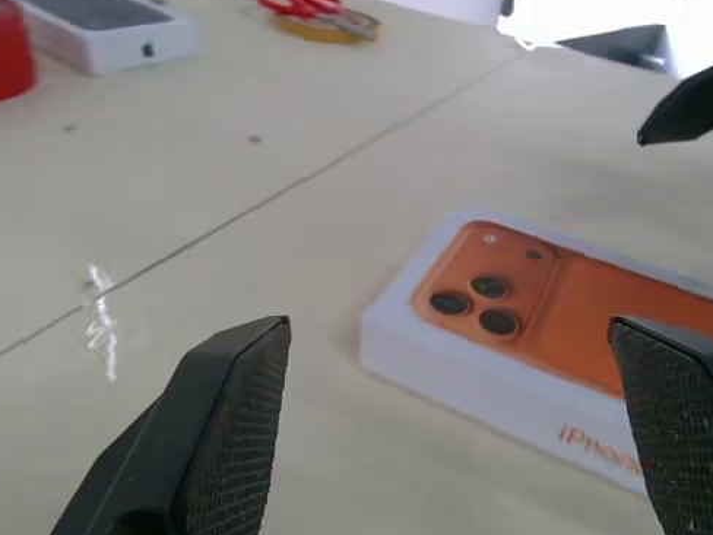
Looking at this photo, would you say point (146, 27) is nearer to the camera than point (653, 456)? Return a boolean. false
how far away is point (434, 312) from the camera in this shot 20.8cm
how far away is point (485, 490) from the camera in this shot 17.4cm
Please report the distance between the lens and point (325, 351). 22.1cm
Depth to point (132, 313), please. 22.8cm
